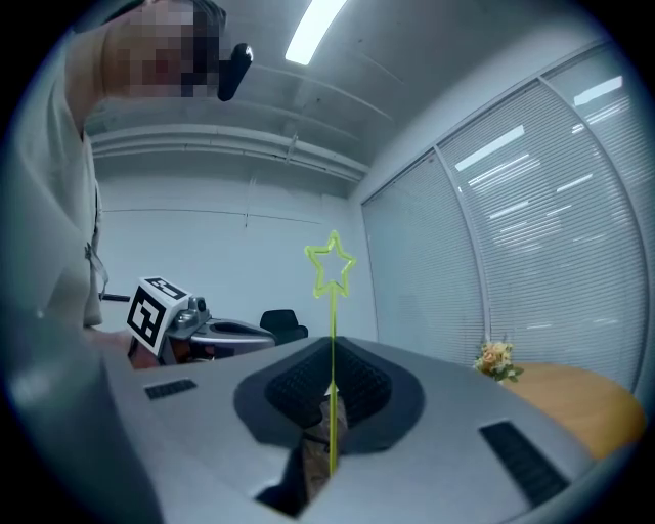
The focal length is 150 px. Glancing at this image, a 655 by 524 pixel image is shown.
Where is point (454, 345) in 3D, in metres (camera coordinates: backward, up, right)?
(-0.873, -0.636, 0.931)

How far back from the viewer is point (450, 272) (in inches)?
38.20

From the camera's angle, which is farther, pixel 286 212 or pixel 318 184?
pixel 318 184

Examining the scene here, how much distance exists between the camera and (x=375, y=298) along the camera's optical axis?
167.1cm

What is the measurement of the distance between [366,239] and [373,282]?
1.689 ft

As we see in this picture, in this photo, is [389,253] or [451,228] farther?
[389,253]

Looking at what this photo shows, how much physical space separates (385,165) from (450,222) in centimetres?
101.5

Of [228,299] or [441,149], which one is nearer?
[441,149]

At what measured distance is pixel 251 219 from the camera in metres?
1.552

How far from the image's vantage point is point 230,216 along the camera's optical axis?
1466mm

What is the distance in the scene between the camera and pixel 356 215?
1986 mm

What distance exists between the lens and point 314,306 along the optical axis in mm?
1608

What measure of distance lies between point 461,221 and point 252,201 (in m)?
2.007

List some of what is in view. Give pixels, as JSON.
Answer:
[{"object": "star stick", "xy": [332, 318]}]

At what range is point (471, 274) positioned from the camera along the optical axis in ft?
2.735

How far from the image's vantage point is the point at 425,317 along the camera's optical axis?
1.128 meters

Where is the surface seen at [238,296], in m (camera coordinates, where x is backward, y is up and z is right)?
(-1.331, -0.347, -0.864)

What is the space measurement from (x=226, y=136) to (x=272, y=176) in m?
0.739
